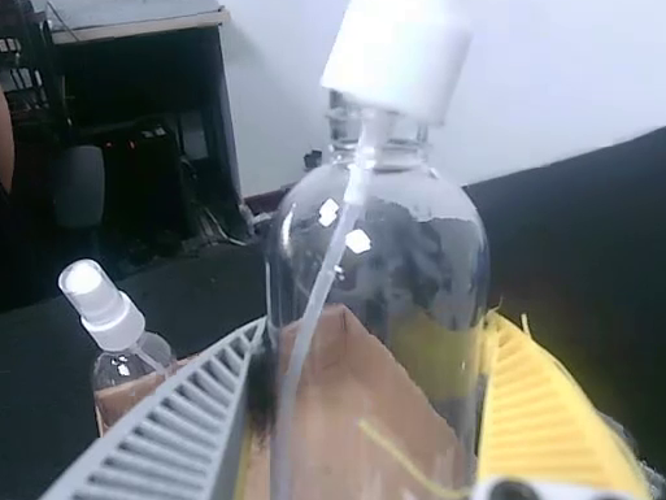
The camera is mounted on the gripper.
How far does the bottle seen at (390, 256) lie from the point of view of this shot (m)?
I'd say 0.102 m.

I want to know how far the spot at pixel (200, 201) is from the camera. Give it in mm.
2039 mm from the camera.

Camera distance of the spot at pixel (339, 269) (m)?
Depth: 0.103 m.

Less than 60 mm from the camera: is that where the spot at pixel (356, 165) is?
no

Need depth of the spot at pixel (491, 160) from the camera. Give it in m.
1.125 m or so.

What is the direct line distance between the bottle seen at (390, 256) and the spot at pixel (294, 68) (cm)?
My estimate is 176.0 cm.

